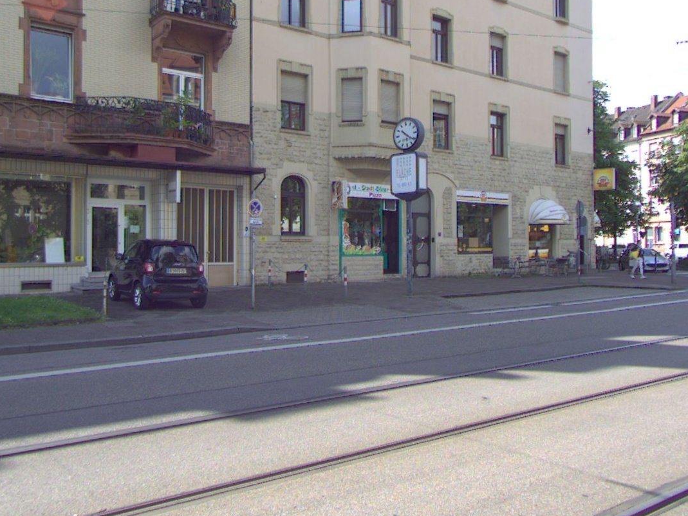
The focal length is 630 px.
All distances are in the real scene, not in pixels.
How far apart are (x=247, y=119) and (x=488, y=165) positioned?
1271 cm

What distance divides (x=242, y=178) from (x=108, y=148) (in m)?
4.71

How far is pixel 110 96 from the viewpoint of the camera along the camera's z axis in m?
17.3

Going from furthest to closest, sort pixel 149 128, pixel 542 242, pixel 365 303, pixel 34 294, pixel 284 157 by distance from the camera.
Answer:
pixel 542 242
pixel 284 157
pixel 149 128
pixel 365 303
pixel 34 294

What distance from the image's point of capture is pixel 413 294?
1835 centimetres

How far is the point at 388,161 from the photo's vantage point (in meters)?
19.5

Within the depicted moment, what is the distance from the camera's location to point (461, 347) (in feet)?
31.1

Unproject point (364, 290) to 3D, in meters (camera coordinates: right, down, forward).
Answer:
(0.56, 0.91, 18.73)

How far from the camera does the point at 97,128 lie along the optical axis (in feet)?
54.6

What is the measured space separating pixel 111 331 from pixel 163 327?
0.95 metres

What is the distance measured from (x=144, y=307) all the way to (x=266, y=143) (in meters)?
9.10

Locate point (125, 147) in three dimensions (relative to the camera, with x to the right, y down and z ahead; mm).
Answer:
(-6199, -3024, 17265)

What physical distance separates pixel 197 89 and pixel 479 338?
1290cm

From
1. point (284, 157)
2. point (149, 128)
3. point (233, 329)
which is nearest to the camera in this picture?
point (233, 329)

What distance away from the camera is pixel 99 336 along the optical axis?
1032cm

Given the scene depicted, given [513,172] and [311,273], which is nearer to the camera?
[311,273]

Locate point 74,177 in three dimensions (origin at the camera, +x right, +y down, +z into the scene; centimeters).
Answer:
(-749, -214, 1675)

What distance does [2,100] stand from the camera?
15298 mm

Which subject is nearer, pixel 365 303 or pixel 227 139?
pixel 365 303

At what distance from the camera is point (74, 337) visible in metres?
10.0

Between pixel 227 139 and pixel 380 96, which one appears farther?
pixel 380 96

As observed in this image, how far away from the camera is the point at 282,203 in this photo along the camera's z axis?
25711 millimetres

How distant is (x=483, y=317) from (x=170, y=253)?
6.97m
